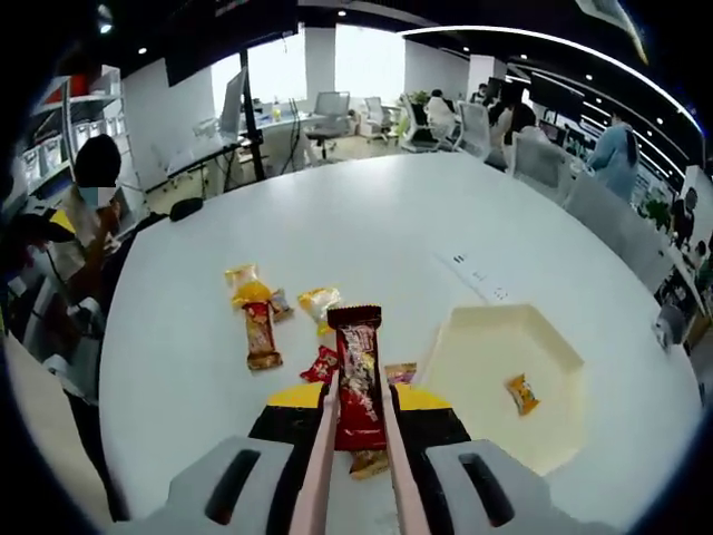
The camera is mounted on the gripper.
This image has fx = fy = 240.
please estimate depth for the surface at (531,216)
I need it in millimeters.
466 mm
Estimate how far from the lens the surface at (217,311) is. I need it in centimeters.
26.0 cm
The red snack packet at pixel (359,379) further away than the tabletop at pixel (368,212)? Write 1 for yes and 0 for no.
0
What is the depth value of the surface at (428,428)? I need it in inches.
2.5 in
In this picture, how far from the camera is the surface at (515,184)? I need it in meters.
0.624 m
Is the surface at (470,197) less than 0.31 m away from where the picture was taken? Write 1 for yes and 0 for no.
0
